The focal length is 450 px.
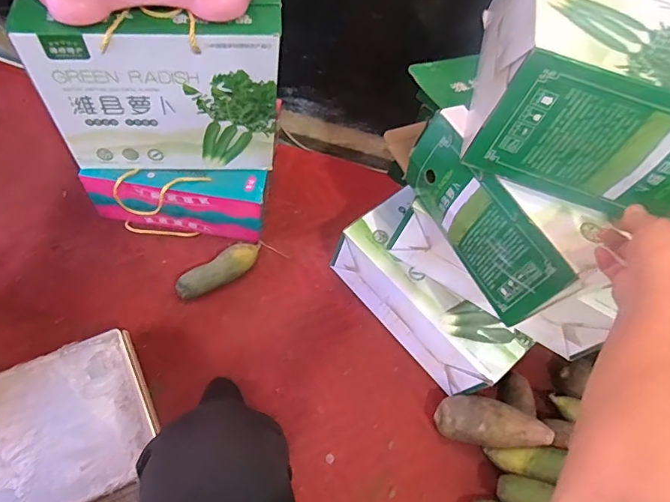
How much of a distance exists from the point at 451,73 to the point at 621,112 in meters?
0.246

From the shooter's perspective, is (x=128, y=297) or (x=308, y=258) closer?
(x=128, y=297)

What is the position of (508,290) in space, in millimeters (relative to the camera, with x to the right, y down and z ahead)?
(211, 52, 581)

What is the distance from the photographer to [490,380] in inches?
28.51

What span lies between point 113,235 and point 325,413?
55.6 centimetres

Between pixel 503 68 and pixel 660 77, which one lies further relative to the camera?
pixel 503 68

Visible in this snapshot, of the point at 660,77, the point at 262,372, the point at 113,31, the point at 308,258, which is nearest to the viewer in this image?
the point at 660,77

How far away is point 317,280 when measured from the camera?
0.906m

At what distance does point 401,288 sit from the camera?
77.9 cm

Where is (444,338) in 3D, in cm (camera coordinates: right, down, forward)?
(17.6, 14.8, 75.3)

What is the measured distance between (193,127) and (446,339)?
54.6 centimetres

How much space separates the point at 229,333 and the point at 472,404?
445 millimetres

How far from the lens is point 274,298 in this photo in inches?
34.52

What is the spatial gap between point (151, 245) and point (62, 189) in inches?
9.20

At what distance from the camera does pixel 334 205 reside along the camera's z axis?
3.295 ft

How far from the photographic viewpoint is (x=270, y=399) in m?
0.774

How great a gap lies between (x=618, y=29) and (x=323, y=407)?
0.653 m

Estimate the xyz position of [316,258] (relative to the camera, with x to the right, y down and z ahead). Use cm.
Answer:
(-4.2, 1.9, 93.0)

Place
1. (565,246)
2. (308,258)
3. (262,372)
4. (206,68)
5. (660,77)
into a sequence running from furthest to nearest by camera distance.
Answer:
(308,258), (262,372), (206,68), (565,246), (660,77)

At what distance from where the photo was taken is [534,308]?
1.869 ft

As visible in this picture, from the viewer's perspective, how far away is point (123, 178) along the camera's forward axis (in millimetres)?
786

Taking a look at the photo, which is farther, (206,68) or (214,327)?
(214,327)

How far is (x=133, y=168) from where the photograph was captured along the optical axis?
2.592 feet
